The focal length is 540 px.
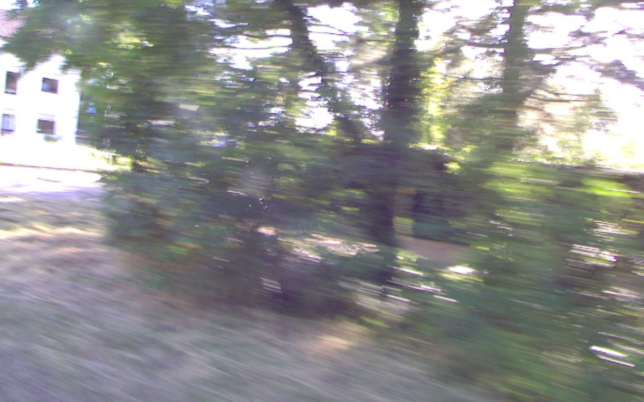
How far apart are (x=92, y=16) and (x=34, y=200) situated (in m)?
5.28

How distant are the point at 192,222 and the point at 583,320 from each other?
3295mm

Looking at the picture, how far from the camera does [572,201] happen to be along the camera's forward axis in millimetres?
3630

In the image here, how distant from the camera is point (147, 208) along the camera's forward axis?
4.65 metres

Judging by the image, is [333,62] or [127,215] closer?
[127,215]

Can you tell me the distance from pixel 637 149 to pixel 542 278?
1204 cm

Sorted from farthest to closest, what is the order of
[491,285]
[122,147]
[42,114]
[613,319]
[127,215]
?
[42,114] > [122,147] > [127,215] > [491,285] > [613,319]

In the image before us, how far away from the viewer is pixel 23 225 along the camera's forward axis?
756 cm

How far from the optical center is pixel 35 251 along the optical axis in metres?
6.07

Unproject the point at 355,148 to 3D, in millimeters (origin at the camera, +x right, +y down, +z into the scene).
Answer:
(401, -606, 6379)

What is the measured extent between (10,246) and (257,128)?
3.45 meters

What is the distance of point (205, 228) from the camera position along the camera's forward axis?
4.06 m

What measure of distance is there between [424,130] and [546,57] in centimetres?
306

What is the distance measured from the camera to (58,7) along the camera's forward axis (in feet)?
17.3

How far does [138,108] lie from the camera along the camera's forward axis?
16.5 feet

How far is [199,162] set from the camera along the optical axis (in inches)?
155

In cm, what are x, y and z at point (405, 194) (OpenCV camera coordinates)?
(79, -7, 516)

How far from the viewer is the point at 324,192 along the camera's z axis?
543cm

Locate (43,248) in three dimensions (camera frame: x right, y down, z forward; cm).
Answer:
(-323, 53, 622)

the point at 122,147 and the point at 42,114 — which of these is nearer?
the point at 122,147

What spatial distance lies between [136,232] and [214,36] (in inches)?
71.0

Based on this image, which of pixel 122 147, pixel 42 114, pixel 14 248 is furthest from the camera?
pixel 42 114

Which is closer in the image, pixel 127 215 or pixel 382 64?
pixel 127 215
